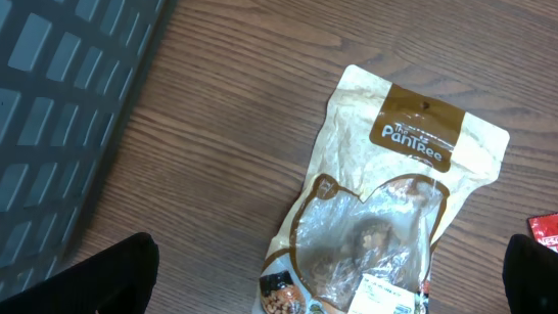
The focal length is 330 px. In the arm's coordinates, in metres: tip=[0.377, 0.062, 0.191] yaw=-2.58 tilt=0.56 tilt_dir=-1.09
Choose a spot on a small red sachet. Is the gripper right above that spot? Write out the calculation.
Small red sachet: at (549, 227)
Spot straight below the gripper: (313, 197)
Gap right in the image: about 0.212 m
Gap up in the image: about -0.026 m
Image right, in the arm's axes = (cos(yaw), sin(yaw)) = (cos(-2.58), sin(-2.58)) = (-0.846, -0.533)
Image up, in the arm's axes = (-sin(yaw), cos(yaw)) = (0.533, -0.846)
Move = gap right * image right + gap up * image up = 0.212 * (-0.846, -0.533) + (-0.026) * (0.533, -0.846) = (-0.193, -0.091) m
New position = tip + move = (0.377, 0.062) + (-0.193, -0.091) = (0.184, -0.029) m
Length of the move = sqrt((-0.193)^2 + (-0.091)^2) = 0.213 m
Lined up (within 0.02 m)? 0.213 >= 0.02, so no
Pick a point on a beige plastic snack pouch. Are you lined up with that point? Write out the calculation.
Beige plastic snack pouch: at (406, 152)
Spot straight below the gripper: (313, 197)
Gap right in the image: about 0.073 m
Gap up in the image: about 0.038 m
Image right, in the arm's axes = (cos(yaw), sin(yaw)) = (cos(-2.58), sin(-2.58)) = (-0.846, -0.533)
Image up, in the arm's axes = (-sin(yaw), cos(yaw)) = (0.533, -0.846)
Move = gap right * image right + gap up * image up = 0.073 * (-0.846, -0.533) + 0.038 * (0.533, -0.846) = (-0.042, -0.071) m
New position = tip + move = (0.377, 0.062) + (-0.042, -0.071) = (0.335, -0.009) m
Length of the move = sqrt((-0.042)^2 + (-0.071)^2) = 0.082 m
Lined up (within 0.02 m)? 0.082 >= 0.02, so no
